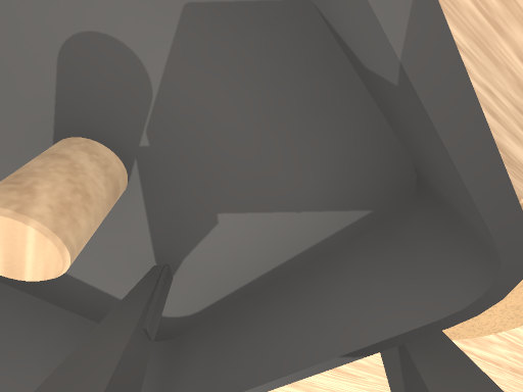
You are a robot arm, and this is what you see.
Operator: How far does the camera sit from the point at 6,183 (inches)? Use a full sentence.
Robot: The point at 6,183 has a depth from the camera of 2.5 in.
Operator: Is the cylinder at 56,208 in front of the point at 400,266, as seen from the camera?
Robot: Yes
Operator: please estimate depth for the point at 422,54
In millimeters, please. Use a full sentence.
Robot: Seen from the camera, the point at 422,54 lies at a depth of 37 mm.
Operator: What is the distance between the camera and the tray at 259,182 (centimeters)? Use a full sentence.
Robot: Relative to the camera, the tray at 259,182 sits at a depth of 9.9 cm.
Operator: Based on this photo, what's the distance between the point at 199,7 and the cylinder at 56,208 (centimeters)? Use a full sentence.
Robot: Between the point at 199,7 and the cylinder at 56,208, the distance is 6.1 cm.
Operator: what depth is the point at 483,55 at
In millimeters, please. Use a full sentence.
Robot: Relative to the camera, the point at 483,55 sits at a depth of 78 mm.
